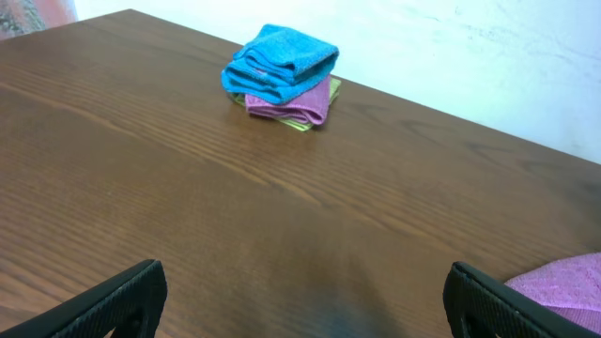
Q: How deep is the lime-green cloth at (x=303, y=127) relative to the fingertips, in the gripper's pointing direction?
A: approximately 33.5 cm
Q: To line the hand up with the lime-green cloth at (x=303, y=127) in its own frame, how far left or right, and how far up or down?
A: 0.1 cm to the right; 6.1 cm down
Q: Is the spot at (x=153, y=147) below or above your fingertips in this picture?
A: above
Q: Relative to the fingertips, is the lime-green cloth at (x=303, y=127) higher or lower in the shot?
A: higher
